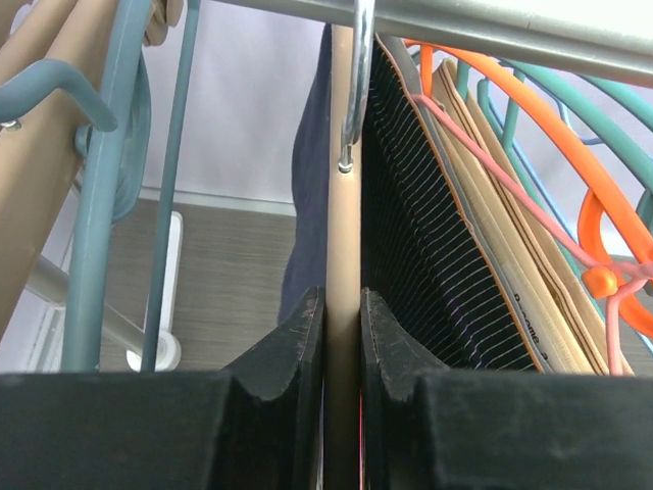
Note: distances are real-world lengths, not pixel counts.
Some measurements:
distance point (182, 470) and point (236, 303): About 57.6 cm.
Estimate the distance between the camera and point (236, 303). About 59.3 cm.
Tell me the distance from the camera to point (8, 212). About 12.5 cm.
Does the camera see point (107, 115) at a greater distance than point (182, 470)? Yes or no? Yes.
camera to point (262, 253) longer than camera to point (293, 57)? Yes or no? Yes.
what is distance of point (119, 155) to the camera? About 14.4 cm.
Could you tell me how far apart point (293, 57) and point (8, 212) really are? About 35.9 cm.
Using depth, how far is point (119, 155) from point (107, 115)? About 1.4 cm.
